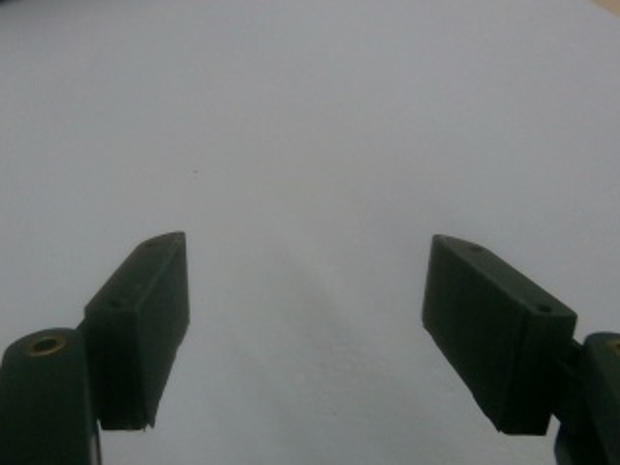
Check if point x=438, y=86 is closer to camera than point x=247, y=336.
no
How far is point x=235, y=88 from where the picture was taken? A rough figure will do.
roughly 0.28 meters
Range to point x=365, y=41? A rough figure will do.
roughly 0.32 meters
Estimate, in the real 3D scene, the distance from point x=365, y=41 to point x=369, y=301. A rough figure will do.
roughly 0.20 meters
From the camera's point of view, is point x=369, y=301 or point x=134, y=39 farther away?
point x=134, y=39
